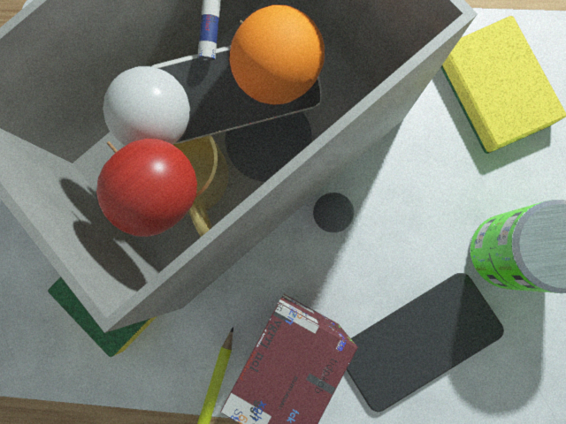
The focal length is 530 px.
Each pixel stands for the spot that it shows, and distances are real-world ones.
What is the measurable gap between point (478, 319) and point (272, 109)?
0.281m

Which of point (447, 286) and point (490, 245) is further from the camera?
point (447, 286)

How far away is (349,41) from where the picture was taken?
0.504 meters

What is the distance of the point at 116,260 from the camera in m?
0.425

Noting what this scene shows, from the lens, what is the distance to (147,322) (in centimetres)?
50.8

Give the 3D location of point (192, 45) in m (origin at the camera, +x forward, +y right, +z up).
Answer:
(0.529, -0.092, 0.169)

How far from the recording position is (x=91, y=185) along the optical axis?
21.47 inches

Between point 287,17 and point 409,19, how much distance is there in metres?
0.089

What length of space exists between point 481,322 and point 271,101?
0.297 m

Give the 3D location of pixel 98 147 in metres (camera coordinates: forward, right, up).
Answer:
(0.550, -0.196, 0.068)

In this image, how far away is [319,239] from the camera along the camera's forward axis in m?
0.536

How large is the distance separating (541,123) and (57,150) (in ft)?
1.530

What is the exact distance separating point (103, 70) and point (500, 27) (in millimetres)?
379

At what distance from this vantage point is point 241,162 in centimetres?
54.0

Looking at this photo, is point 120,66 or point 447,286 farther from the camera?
point 447,286

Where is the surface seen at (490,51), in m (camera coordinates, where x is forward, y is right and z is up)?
(0.521, 0.200, 0.156)

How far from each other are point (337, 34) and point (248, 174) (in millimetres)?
163

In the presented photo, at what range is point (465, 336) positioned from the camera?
20.22 inches

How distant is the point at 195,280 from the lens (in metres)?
0.420

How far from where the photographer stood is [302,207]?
540mm
